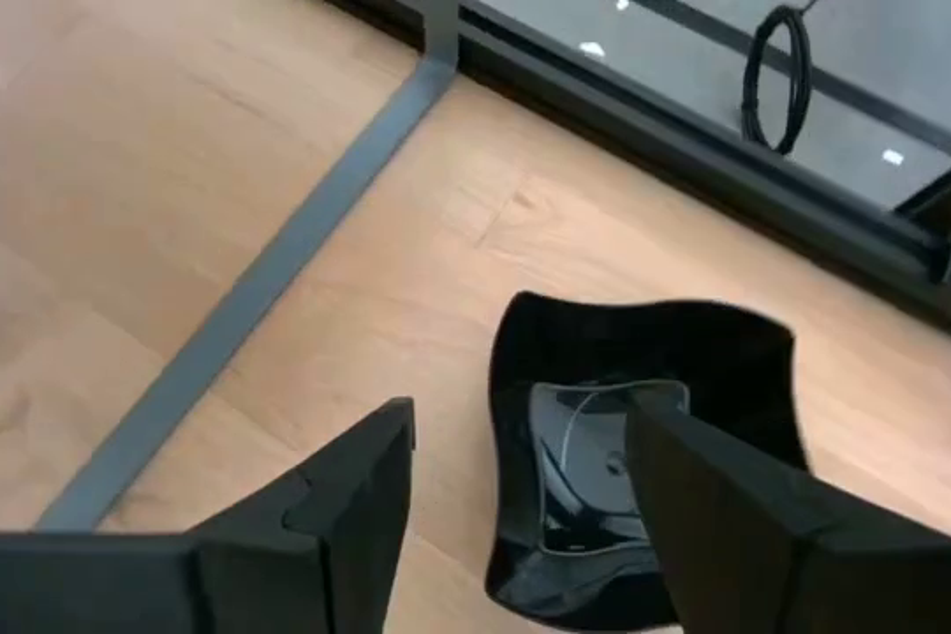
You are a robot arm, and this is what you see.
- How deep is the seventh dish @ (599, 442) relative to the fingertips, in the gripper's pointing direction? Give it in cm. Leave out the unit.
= 5.7
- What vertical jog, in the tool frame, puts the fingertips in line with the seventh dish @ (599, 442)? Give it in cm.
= 4.2 down
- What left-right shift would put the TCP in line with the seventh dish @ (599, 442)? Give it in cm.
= 3.3 to the right
